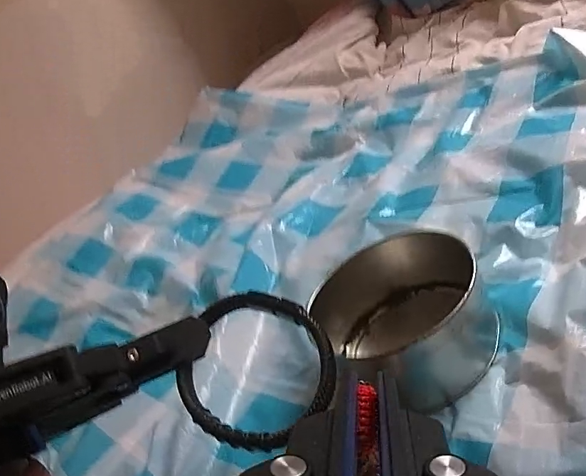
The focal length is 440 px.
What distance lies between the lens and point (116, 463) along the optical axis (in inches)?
11.90

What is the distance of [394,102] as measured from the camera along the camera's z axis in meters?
0.60

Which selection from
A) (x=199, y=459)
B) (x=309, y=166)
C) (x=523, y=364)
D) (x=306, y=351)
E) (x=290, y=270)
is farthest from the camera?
(x=309, y=166)

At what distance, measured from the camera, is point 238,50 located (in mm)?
1137

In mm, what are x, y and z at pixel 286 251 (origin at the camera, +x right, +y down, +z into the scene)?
(-6, 12, 404)

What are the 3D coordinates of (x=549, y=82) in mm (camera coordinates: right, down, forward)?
(272, -180, 400)

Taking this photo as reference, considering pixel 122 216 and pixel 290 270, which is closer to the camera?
pixel 290 270

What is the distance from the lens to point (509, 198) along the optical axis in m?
0.30

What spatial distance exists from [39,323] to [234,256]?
26.9 centimetres

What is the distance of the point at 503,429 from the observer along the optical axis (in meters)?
0.17

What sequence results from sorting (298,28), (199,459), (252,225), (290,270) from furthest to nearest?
1. (298,28)
2. (252,225)
3. (290,270)
4. (199,459)

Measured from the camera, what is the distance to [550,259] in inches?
9.08

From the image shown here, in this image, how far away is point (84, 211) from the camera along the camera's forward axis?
2.077ft

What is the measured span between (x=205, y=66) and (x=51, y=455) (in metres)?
0.98

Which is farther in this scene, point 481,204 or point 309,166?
point 309,166

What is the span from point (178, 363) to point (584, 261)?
0.708 feet

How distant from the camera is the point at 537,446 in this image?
14.7cm

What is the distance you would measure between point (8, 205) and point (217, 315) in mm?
791

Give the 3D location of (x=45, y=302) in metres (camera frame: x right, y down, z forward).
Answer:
(-0.323, 0.074, 0.495)

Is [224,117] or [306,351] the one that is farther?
[224,117]

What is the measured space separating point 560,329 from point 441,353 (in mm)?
61

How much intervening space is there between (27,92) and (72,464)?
798 mm

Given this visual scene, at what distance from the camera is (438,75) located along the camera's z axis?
0.59 m
